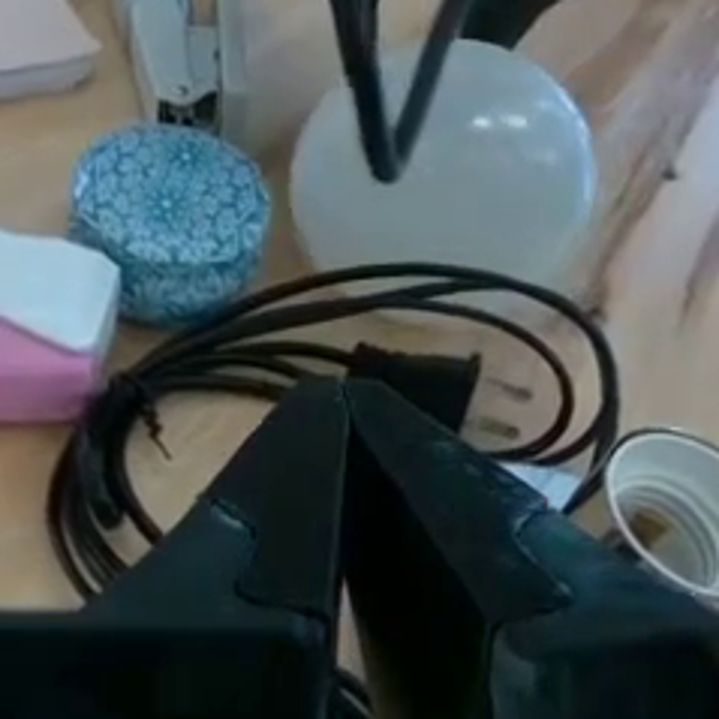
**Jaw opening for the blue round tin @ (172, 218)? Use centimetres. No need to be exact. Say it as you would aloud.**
Six centimetres

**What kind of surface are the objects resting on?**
They are resting on a light brown wooden surface with visible grain and darker streaks.

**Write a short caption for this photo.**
A dark gripper reaches toward a coiled black power cord on a cluttered table.

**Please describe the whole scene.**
A coiled black cord with a two-prong plug lies in the middle of a wooden surface, with two dark gripper fingers in front of it. Around it are a blue patterned round tin, a pink and white object at the left edge, a rounded translucent white object and a white, open-ended cylindrical piece at the right. A black, bent, V-shaped piece hangs down from the top of the view.

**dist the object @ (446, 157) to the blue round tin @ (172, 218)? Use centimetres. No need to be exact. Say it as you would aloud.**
Nine centimetres

